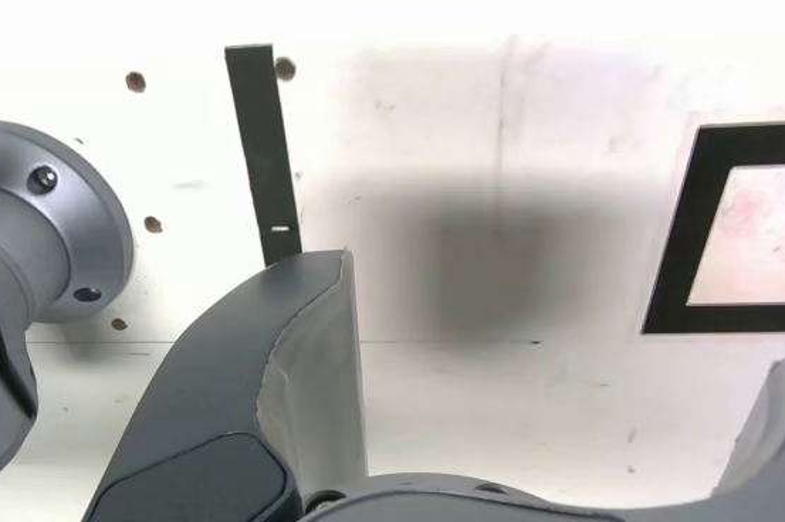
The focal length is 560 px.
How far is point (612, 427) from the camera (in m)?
0.32
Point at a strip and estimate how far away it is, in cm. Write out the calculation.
Location: (263, 151)
Edges: (245, 157), (287, 150)
Size in the image = √((287 − 245)² + (157 − 150)²) = 43 px
Actual size ≈ 1.9 cm
Distance from the camera = focal length × actual size / size in the image = 560 × 1.9 / 43 = 24.7 cm
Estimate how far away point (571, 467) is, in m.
0.34
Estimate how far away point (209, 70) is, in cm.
22.7
